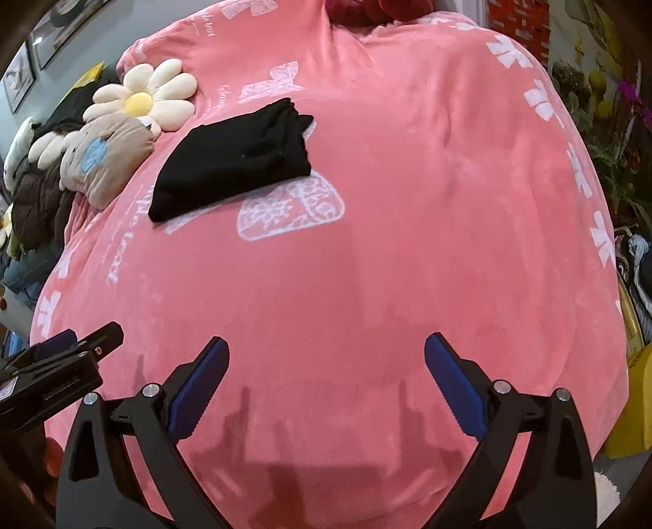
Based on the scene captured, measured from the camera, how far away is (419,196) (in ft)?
0.797

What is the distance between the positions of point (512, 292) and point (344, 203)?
0.179m

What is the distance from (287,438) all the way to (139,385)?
0.456ft

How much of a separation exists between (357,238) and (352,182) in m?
0.079

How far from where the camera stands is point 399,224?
218mm

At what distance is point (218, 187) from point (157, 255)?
101 millimetres

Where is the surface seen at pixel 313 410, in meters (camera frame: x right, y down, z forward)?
(-0.007, 0.091, 0.138)

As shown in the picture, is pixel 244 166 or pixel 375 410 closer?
pixel 375 410

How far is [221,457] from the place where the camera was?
0.400 feet

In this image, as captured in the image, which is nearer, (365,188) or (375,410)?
(375,410)

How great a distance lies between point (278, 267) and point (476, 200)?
233 mm

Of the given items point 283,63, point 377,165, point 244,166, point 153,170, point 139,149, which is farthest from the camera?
point 283,63

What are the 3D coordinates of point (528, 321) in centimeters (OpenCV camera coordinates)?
(17.2, 4.8, 15.7)

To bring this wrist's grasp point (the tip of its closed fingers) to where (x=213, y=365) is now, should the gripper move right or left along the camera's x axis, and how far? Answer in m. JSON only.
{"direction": "left", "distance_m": 0.049}

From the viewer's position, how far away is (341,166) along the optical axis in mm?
276

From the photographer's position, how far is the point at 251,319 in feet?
0.577

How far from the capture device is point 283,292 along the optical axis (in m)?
0.186

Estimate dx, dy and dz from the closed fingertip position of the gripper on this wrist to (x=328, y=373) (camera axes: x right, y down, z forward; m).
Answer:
(0.001, 0.034, 0.021)

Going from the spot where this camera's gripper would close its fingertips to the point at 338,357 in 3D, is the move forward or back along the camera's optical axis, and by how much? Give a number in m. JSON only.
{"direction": "forward", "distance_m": 0.027}

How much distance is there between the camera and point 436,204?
9.30 inches

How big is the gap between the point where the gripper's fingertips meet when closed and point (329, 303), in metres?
0.050

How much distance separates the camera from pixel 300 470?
0.382ft

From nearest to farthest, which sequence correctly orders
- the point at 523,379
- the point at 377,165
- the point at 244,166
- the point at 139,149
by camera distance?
the point at 523,379
the point at 244,166
the point at 377,165
the point at 139,149

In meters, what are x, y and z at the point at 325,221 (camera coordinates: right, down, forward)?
(0.000, -0.039, 0.223)

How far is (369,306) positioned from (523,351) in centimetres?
13.4

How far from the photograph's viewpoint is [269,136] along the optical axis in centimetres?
27.6

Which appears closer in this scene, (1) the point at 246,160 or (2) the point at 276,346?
(2) the point at 276,346
